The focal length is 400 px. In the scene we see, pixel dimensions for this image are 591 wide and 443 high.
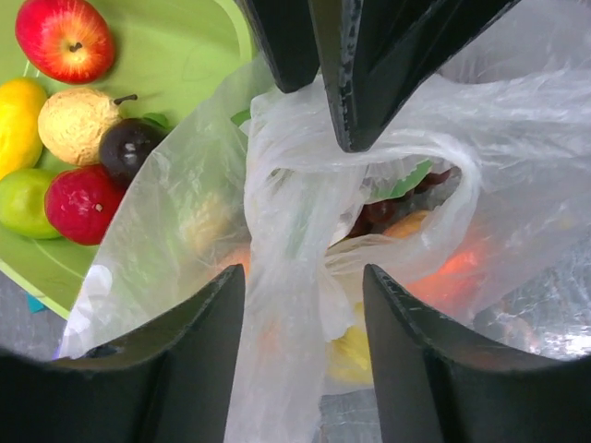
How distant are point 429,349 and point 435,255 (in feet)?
0.32

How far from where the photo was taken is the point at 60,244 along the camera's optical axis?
41.5cm

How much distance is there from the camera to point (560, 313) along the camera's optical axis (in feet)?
0.80

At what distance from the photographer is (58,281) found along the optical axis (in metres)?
0.36

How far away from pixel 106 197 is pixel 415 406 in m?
0.33

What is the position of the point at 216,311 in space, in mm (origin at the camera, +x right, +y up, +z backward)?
(-20, -23, -102)

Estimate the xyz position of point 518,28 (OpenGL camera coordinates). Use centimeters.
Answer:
(14.4, 12.5, -25.1)

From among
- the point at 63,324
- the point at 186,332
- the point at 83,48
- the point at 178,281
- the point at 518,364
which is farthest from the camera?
the point at 63,324

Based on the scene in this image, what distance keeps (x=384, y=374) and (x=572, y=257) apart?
0.660 ft

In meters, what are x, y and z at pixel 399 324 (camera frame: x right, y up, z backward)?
(0.024, -0.024, -0.091)

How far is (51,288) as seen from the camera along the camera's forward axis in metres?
0.35

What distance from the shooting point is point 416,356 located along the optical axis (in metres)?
0.08

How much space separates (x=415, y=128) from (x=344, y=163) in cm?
2.8

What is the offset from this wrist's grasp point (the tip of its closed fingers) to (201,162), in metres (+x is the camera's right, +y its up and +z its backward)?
(-0.052, 0.049, -0.060)

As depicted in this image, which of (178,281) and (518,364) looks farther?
(178,281)

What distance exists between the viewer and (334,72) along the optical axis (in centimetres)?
9.5

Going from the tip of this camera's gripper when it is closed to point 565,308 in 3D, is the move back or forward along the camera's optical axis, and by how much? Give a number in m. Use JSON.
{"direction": "forward", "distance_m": 0.094}

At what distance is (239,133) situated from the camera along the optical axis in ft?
0.72

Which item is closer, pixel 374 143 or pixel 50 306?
pixel 374 143

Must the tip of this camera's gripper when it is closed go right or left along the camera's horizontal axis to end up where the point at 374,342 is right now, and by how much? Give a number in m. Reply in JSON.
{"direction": "right", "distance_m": 0.021}

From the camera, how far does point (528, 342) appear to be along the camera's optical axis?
25.2 centimetres

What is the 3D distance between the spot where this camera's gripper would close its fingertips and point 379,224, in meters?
0.11

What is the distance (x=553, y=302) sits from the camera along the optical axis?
24.7 centimetres

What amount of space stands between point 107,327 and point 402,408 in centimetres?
12.2

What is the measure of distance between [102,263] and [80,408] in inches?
5.44

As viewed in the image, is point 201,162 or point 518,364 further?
point 201,162

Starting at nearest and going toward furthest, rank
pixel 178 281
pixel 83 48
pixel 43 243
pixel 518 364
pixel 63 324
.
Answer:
pixel 518 364, pixel 178 281, pixel 83 48, pixel 43 243, pixel 63 324
